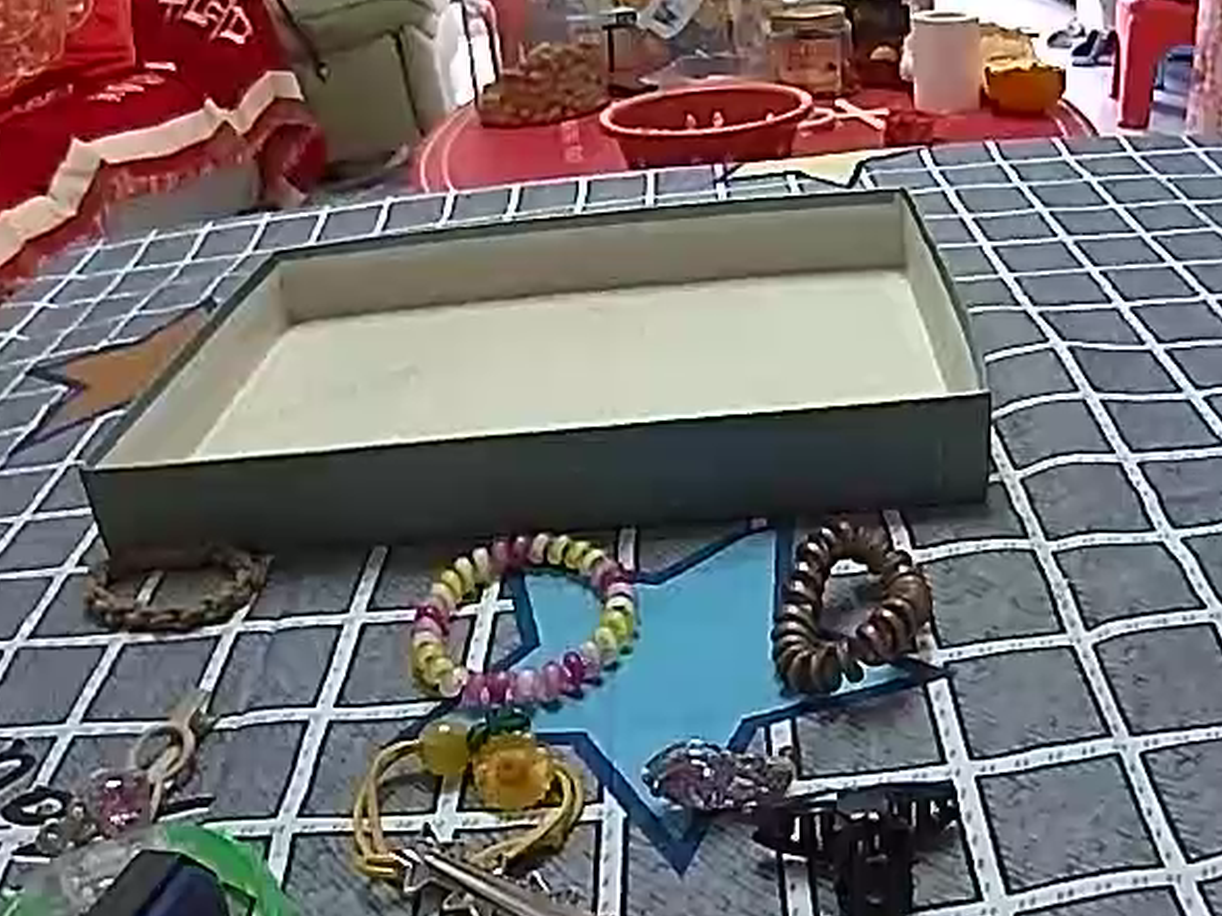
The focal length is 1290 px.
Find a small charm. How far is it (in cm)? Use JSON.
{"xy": [690, 773], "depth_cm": 27.3}
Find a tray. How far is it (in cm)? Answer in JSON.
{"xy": [723, 361], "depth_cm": 48.0}
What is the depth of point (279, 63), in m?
2.340
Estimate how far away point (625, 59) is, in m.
1.447
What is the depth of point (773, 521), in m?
0.384
